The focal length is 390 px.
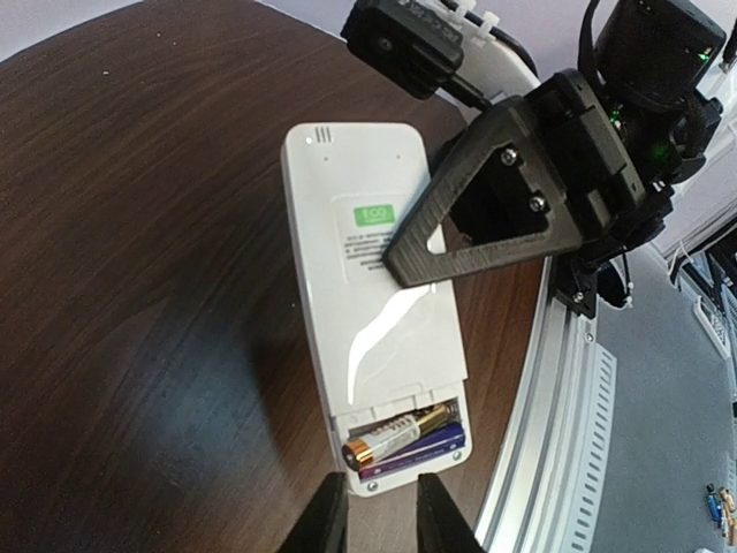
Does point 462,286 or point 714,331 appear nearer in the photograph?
point 462,286

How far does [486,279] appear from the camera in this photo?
1.191 feet

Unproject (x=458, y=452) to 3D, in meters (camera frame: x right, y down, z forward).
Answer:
(0.031, 0.064, 0.139)

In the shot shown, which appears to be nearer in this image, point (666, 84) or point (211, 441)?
point (666, 84)

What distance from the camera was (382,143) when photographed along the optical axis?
13.6 centimetres

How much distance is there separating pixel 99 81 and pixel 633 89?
481mm

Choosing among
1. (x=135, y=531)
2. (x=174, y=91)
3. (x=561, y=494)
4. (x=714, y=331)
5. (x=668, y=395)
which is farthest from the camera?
(x=714, y=331)

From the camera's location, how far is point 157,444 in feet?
0.634

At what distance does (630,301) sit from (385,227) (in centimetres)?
46.1

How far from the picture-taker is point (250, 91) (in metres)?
0.379

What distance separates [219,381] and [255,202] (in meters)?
0.153

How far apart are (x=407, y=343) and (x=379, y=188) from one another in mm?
55

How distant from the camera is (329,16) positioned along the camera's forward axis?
55.7cm

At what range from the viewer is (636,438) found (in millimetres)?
337

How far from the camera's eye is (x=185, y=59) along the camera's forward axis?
0.372 meters

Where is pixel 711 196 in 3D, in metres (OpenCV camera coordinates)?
(0.561, -0.155, 0.474)

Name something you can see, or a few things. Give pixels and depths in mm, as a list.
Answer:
- remote control [369, 288]: 129 mm

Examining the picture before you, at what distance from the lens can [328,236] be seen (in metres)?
0.126
